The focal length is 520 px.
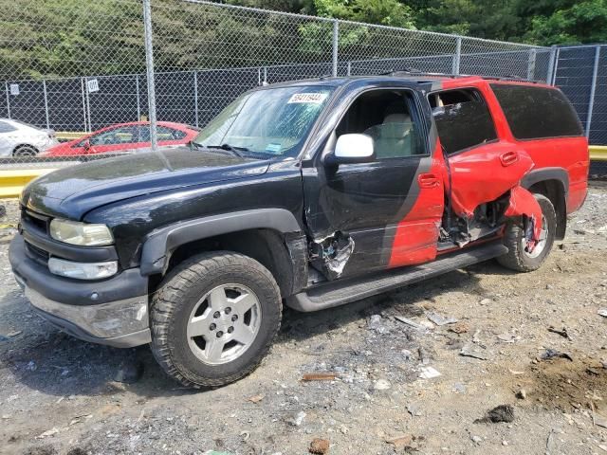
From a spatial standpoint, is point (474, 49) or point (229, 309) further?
point (474, 49)

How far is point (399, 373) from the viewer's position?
3.49 metres

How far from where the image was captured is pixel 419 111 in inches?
167

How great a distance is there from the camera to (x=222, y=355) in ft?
10.8

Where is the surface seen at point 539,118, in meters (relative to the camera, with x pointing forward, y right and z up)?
(5.27, 2.38, 1.11)

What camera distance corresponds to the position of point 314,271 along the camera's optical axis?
3.74m

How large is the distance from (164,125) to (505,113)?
24.3 ft

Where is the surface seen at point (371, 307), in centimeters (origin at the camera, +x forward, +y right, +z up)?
(460, 60, -71)

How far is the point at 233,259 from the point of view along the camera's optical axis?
3.23 metres

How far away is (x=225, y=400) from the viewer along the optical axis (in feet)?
10.5

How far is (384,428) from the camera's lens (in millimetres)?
2902

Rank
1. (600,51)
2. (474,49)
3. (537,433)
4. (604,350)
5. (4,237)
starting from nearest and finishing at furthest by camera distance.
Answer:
(537,433), (604,350), (4,237), (600,51), (474,49)

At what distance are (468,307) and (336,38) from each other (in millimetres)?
4884

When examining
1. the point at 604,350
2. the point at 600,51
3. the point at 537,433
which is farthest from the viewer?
the point at 600,51

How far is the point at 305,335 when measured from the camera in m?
4.12

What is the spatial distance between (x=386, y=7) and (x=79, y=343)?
20.2 meters

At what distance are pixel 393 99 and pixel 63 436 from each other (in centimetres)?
338

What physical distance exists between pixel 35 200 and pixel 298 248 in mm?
1713

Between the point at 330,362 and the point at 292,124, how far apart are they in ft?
5.71

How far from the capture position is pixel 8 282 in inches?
202

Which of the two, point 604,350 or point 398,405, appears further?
point 604,350

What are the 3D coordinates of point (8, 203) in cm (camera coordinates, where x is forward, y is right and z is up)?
(829, -469, 38)
